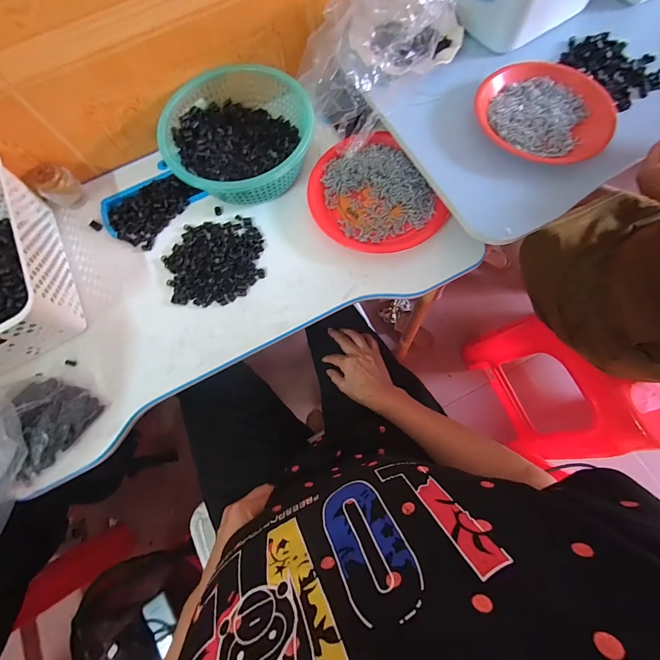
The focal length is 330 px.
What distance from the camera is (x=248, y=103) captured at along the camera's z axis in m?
0.606

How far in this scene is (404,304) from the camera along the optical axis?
1.103 m

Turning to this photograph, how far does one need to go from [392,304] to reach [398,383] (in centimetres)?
56.6

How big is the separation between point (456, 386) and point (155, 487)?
99.5cm

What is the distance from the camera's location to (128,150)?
620 millimetres

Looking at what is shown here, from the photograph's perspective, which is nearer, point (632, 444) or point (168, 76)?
point (168, 76)

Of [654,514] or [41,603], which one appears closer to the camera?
[654,514]

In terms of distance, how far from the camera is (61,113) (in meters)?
0.534

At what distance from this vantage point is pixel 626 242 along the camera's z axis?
563mm

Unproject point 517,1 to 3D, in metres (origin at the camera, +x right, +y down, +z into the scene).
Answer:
(0.288, -0.504, 0.485)

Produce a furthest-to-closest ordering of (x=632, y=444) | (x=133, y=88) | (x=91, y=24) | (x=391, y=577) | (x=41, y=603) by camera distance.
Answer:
(x=41, y=603), (x=632, y=444), (x=133, y=88), (x=91, y=24), (x=391, y=577)

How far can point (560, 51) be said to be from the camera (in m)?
0.557

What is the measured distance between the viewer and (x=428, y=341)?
43.61 inches

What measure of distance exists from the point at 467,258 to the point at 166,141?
0.506 metres

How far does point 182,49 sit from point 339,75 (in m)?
0.262

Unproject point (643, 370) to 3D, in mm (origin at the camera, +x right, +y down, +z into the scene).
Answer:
(479, 61, 505)

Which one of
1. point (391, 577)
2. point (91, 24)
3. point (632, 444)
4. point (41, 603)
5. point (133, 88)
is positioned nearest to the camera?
point (391, 577)

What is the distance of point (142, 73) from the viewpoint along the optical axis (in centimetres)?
53.8

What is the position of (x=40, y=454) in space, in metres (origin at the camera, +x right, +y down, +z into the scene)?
(-0.385, 0.164, 0.462)

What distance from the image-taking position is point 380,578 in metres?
0.206

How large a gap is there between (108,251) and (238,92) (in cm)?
36.2

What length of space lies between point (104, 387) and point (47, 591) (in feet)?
3.154

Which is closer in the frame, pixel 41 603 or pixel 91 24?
pixel 91 24
